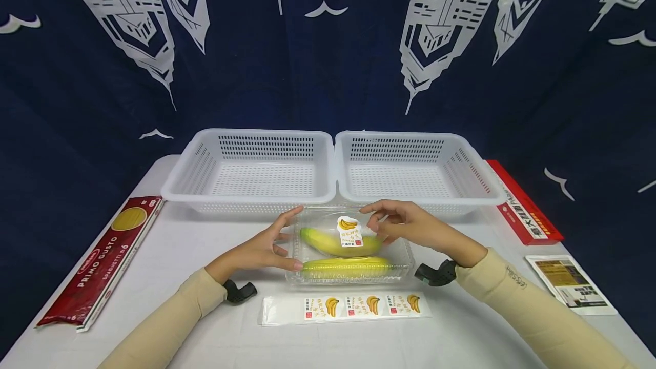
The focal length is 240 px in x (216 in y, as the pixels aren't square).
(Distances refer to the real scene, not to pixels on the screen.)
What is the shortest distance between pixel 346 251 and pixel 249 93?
0.450m

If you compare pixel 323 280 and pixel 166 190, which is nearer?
pixel 323 280

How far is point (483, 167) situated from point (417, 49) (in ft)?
1.083

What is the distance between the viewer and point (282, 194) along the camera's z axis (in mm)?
618

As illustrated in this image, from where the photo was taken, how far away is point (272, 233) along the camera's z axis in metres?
0.428

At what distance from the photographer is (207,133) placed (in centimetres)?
62.6

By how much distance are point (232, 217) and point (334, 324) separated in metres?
0.328

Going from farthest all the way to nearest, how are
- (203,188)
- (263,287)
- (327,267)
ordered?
(203,188) → (263,287) → (327,267)

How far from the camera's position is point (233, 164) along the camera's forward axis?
0.678 metres

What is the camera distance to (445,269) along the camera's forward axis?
0.360m

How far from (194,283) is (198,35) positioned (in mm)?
473

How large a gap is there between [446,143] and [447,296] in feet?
1.404

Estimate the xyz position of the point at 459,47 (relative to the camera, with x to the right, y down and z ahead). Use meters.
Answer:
(0.267, -0.294, 0.471)

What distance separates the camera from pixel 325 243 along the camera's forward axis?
48.5 centimetres

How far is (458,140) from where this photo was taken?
64.7cm

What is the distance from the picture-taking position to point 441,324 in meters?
0.418

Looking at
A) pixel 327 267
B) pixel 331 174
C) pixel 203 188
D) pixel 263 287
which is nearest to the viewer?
pixel 327 267

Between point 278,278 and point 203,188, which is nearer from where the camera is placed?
point 278,278

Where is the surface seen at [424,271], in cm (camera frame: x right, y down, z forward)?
(15.7, 14.7, 37.2)

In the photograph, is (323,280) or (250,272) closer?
(323,280)

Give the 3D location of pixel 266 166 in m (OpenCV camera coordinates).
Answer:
(-0.153, -0.058, 0.679)

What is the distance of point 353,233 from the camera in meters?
0.443

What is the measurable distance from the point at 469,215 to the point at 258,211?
1.634 ft
